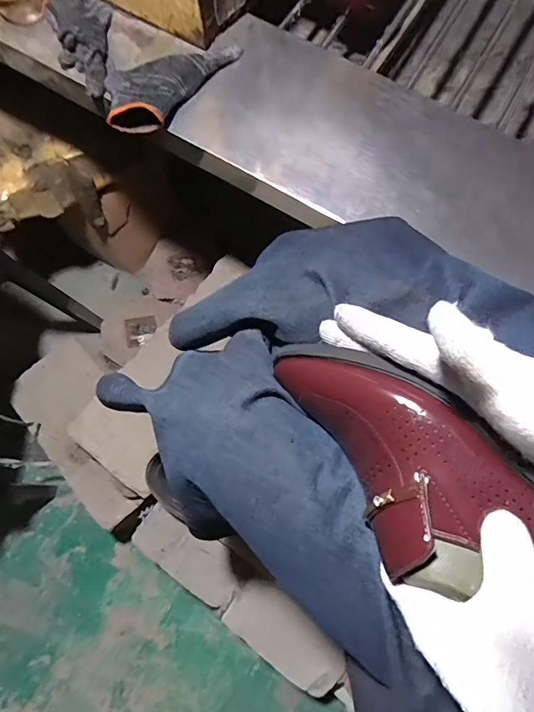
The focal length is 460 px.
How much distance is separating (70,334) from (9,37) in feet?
2.495

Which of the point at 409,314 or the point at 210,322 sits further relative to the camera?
the point at 210,322

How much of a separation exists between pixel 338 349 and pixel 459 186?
0.314 meters

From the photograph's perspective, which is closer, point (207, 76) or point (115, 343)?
point (207, 76)

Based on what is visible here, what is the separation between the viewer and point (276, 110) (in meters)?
0.578

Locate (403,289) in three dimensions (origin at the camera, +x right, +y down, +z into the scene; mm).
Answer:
(113, -55, 382)

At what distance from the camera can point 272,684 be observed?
3.312 ft

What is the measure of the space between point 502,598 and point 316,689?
2.566 ft

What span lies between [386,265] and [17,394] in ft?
3.011

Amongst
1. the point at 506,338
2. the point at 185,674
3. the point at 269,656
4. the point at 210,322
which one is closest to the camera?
the point at 506,338

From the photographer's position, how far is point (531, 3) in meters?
0.777

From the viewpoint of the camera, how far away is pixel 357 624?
0.363 m

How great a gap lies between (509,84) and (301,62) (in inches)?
15.66

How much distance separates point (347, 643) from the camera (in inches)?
15.05

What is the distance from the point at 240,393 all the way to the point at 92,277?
1.072 metres

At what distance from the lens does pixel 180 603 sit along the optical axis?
1062 millimetres

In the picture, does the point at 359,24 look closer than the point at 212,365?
No

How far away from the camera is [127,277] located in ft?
4.274

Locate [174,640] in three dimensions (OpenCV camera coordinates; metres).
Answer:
(-0.208, 0.643, 1.040)

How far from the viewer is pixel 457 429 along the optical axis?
0.306m

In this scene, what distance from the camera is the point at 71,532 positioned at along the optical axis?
1120 mm

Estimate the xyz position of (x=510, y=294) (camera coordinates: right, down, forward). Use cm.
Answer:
(21.6, -5.4, 40.9)

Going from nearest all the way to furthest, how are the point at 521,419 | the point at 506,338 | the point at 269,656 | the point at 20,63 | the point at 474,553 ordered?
the point at 521,419, the point at 474,553, the point at 506,338, the point at 20,63, the point at 269,656
